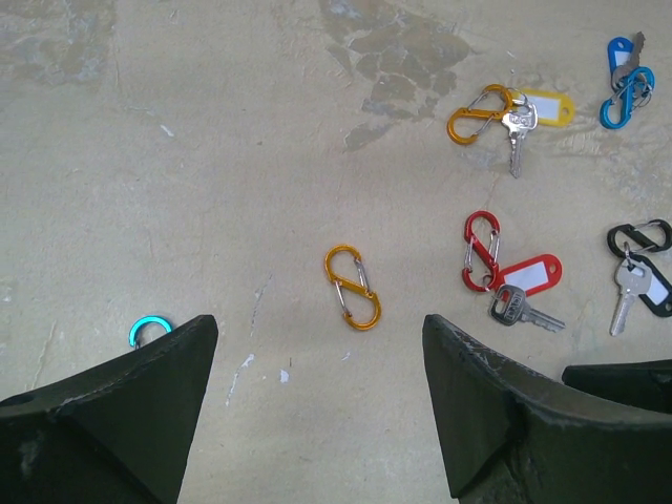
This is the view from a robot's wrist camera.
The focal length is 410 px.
[request] If the orange clip located at (341, 282) were stacked directly on top of the red clip located at (488, 254), which way would the orange clip located at (341, 282) have to shift sideways in the image: left or right?
[reply] right
[request] A sideways reach starts at the black clip located at (628, 230) and ends at the orange clip located at (341, 282). Which image direction is that, right or left?
[reply] left
[request] If the arm was aimed at the blue clip located at (628, 99) but stopped at the red clip located at (488, 254), on which side of its target did it miss, left or right?
[reply] left
[request] Pushing it toward the image centre, which direction does the blue clip located at (628, 99) go: left or right?
[reply] left
[request] If only the gripper can be moved, which way, left or right, should it go in the camera image to line up with the black clip located at (628, 230)?
[reply] right
